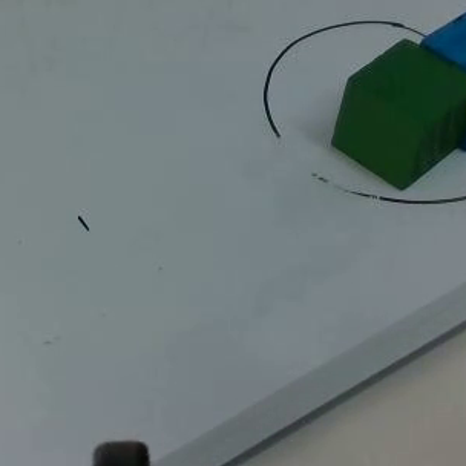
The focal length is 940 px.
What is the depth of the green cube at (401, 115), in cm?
48.4
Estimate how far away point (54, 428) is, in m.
0.429
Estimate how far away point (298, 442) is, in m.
0.420
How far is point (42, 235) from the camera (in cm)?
50.3
